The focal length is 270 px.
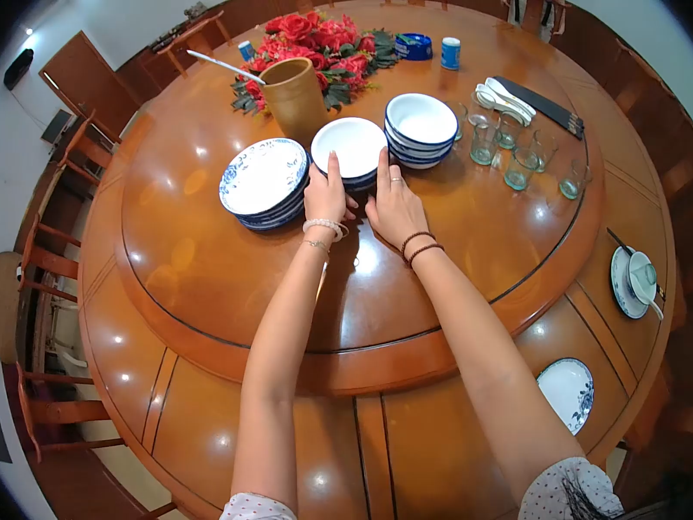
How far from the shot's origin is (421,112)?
352mm

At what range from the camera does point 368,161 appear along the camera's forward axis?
1.209 ft

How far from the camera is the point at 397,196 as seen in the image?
1.165 feet

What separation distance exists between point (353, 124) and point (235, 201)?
226 millimetres

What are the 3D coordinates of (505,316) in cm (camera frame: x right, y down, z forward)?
(22.7, 8.0, 32.5)

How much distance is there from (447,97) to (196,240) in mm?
645

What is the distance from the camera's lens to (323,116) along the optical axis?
43.5 cm

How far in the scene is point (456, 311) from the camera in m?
0.259

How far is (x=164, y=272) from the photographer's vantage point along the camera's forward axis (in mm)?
457

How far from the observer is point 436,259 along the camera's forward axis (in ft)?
1.015

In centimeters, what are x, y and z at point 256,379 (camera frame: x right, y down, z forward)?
(-9.0, 11.9, 23.6)

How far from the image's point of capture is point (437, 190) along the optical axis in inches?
16.33

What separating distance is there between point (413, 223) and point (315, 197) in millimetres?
138

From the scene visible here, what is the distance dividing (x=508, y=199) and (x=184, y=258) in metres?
0.611

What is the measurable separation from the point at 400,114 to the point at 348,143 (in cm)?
9.2

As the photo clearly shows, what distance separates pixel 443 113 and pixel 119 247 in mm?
828

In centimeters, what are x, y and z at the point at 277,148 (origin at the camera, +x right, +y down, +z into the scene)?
(-12.4, -20.0, 43.6)

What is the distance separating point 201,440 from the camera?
489 millimetres
